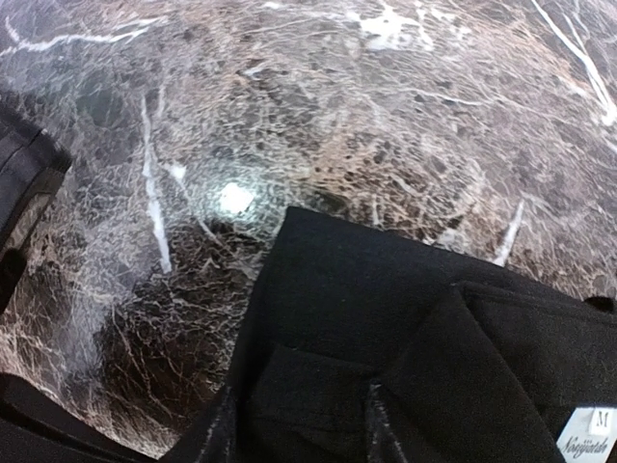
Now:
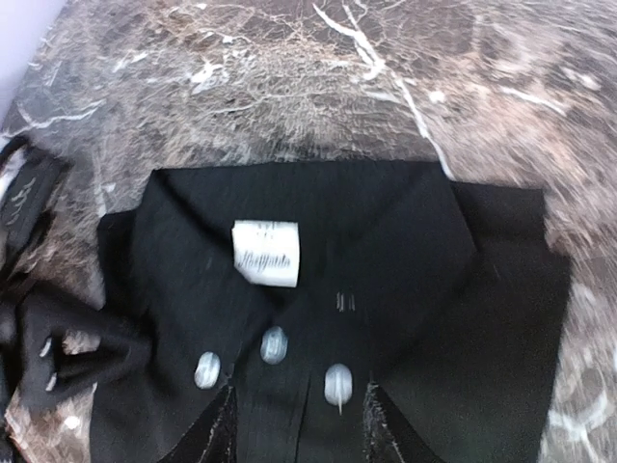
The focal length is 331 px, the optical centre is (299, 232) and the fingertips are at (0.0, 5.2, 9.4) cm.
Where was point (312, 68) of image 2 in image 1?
[551, 82]
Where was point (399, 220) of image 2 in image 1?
out of view
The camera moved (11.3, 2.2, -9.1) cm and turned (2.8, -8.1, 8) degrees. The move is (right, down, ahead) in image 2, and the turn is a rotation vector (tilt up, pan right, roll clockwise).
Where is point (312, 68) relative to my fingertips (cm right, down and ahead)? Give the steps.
Match in image 1: (551, 82)
Lens distortion: too large to triangulate
Depth ≈ 19.1 cm
Right of the camera ≈ 0.8 cm
Down from the camera ≈ -10.3 cm
From the fingertips = (right, down, depth) − fingertips = (0.8, -10.3, 19.1) − (0.0, 5.2, 9.4) = (0.8, -15.5, 9.7) cm
Between the fingers? no
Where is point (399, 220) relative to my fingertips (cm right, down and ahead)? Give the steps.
Match in image 1: out of view, so can't triangulate
Depth ≈ 14.9 cm
Right of the camera = (x − centre x) × depth ÷ focal length = (399 − 299) × 14.9 ÷ 331 = 4.5 cm
Down from the camera = (y − centre y) × depth ÷ focal length = (220 − 232) × 14.9 ÷ 331 = -0.5 cm
From the fingertips = (right, down, depth) − fingertips = (4.5, -0.5, 14.9) − (0.0, 5.2, 9.4) = (4.5, -5.7, 5.5) cm
Between the fingers? no
